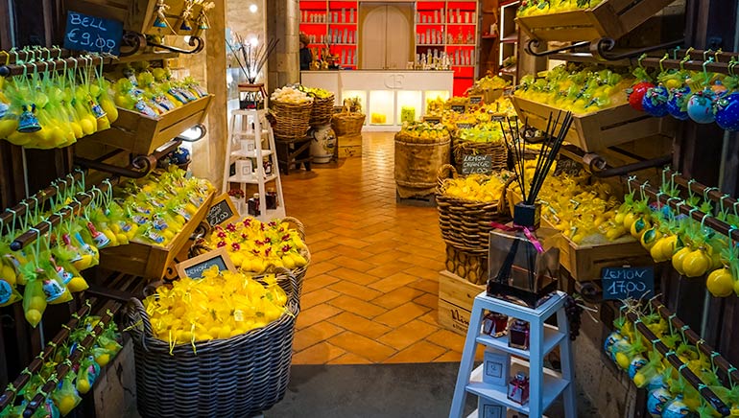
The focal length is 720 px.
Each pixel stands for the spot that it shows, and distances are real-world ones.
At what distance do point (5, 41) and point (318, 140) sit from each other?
731cm

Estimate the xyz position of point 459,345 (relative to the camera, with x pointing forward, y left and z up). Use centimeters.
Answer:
(389, -48, -74)

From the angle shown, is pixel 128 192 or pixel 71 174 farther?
pixel 128 192

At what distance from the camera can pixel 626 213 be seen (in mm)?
2662

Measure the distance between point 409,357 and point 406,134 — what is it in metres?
3.53

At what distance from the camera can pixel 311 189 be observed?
797cm

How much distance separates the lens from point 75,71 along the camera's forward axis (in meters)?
2.28

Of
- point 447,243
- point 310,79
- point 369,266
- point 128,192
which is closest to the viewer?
point 128,192

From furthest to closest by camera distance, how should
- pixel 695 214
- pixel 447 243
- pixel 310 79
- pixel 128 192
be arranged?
pixel 310 79 > pixel 447 243 > pixel 128 192 > pixel 695 214

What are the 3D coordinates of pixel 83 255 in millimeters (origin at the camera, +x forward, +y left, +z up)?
(2092, 832, -135)

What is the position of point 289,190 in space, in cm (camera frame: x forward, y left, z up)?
(790, 88, 21)

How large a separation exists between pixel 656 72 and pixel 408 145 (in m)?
4.31

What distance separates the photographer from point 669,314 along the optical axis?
8.00ft

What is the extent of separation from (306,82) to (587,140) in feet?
33.0

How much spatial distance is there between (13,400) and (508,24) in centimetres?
886

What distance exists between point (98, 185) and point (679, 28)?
2276 millimetres

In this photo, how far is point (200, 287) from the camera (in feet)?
9.17

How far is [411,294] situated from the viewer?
467 cm

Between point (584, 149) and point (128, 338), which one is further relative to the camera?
point (128, 338)

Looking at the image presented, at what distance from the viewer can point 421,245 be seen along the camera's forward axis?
579 centimetres

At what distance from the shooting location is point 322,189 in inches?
314

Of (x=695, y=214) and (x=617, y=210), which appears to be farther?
(x=617, y=210)

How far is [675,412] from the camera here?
215 centimetres
